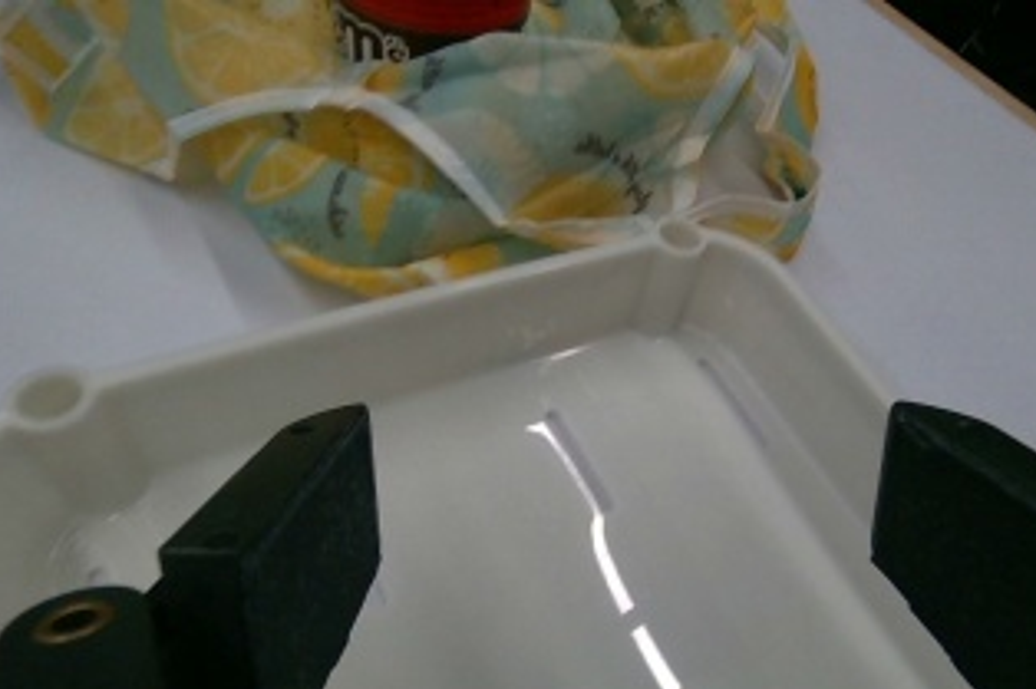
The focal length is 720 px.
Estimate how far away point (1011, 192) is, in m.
0.332
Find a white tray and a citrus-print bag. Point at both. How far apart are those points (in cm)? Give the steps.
White tray: at (635, 631), depth ~ 18.0 cm
Citrus-print bag: at (440, 166), depth ~ 19.6 cm
Difference in the image plane ~ 13.2 cm
Depth difference = 19.6 - 18.0 = 1.6 cm
Straight-line distance = sqrt(difference in the image plane**2 + depth difference**2) = sqrt(13.2**2 + 1.6**2) = 13.3 cm
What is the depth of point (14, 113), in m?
0.248
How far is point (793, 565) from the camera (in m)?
0.198
